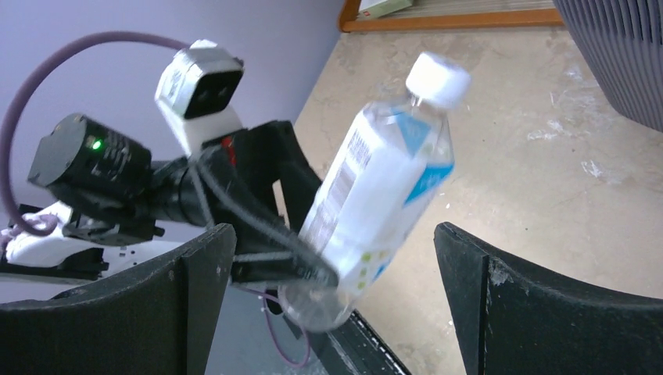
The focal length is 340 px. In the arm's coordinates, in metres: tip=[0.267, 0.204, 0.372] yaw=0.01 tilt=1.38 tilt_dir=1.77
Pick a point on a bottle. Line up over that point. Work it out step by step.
Bottle: at (392, 166)
Spot straight below the gripper: (555, 292)
Offset right in the image ≈ 0.015 m (measured parallel to the ground, though from here the point appears left of the landing spot)
Offset up in the image ≈ 0.036 m
Image right, in the arm's axes = (cos(yaw), sin(yaw)) = (cos(0.01), sin(0.01)) = (1.000, 0.010)
Image up, in the arm's axes = (-sin(yaw), cos(yaw)) = (-0.010, 1.000)
Move = offset right × image right + offset up × image up = 0.015 × (1.000, 0.010) + 0.036 × (-0.010, 1.000) = (0.015, 0.036) m
Target = tip + move = (0.267, 0.204) + (0.015, 0.036) = (0.282, 0.240) m
Length of the move = √(0.015² + 0.036²) = 0.039 m
Lined up already (within 0.02 m)? 0.039 ≥ 0.02, so no
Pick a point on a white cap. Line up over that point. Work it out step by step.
White cap: at (438, 81)
Spot straight below the gripper: (555, 292)
Offset right in the image ≈ 0.047 m (measured parallel to the ground, though from here the point appears left of the landing spot)
Offset up in the image ≈ 0.070 m
Image right, in the arm's axes = (cos(yaw), sin(yaw)) = (cos(0.01), sin(0.01)) = (1.000, 0.010)
Image up, in the arm's axes = (-sin(yaw), cos(yaw)) = (-0.010, 1.000)
Move = offset right × image right + offset up × image up = 0.047 × (1.000, 0.010) + 0.070 × (-0.010, 1.000) = (0.046, 0.070) m
Target = tip + move = (0.267, 0.204) + (0.046, 0.070) = (0.313, 0.274) m
Length of the move = √(0.046² + 0.070²) = 0.084 m
Lined up already (within 0.02 m)? 0.084 ≥ 0.02, so no
